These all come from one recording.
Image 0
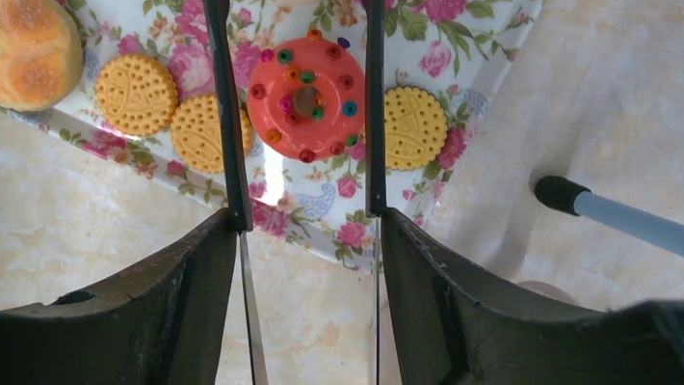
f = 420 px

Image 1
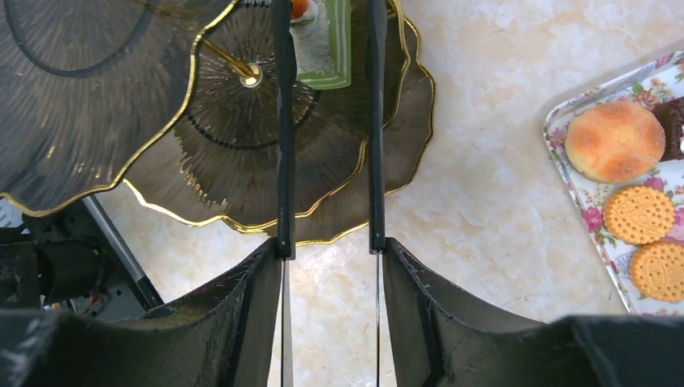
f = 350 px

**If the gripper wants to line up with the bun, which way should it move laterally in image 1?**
right

